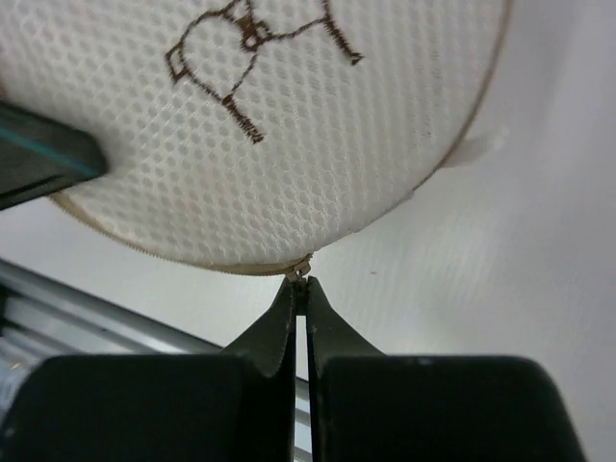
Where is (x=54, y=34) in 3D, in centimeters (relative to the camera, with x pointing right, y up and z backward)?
(-6.9, 5.4, -10.2)

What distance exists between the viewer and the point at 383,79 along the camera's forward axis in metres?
0.111

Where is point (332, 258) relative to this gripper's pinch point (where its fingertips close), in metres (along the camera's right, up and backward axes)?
(0.020, 0.002, -0.113)

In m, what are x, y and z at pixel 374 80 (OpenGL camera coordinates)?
(0.020, 0.045, -0.111)

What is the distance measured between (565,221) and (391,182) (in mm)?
161

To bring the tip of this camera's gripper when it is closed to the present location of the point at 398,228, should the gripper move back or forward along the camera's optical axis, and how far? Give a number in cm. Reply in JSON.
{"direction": "forward", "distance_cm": 9.9}

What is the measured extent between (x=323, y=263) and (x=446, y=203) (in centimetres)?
9.0

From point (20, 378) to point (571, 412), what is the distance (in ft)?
1.480

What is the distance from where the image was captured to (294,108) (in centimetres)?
11.1

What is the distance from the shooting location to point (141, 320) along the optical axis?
0.311 meters

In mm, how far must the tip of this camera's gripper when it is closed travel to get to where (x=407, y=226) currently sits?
122

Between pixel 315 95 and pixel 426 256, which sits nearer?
pixel 315 95

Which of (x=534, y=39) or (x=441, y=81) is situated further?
(x=534, y=39)

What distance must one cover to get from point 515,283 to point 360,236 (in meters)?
0.100

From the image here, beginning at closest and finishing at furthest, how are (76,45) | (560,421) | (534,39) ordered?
1. (560,421)
2. (76,45)
3. (534,39)

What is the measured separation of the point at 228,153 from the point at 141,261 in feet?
0.739

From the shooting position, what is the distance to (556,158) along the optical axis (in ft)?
0.722

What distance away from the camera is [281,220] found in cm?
12.4

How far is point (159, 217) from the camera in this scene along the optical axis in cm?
12.0

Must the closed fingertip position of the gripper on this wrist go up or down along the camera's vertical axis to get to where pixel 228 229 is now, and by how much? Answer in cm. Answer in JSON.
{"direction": "up", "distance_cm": 2.2}

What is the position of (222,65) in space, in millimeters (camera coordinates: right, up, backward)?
(-24, 47, -106)

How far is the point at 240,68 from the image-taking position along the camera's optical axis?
0.107 metres

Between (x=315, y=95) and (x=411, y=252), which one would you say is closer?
(x=315, y=95)

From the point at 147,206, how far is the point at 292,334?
0.063 meters

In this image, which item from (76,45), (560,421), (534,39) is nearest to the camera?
(560,421)

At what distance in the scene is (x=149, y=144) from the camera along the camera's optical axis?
0.112 metres

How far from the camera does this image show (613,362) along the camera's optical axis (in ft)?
0.725
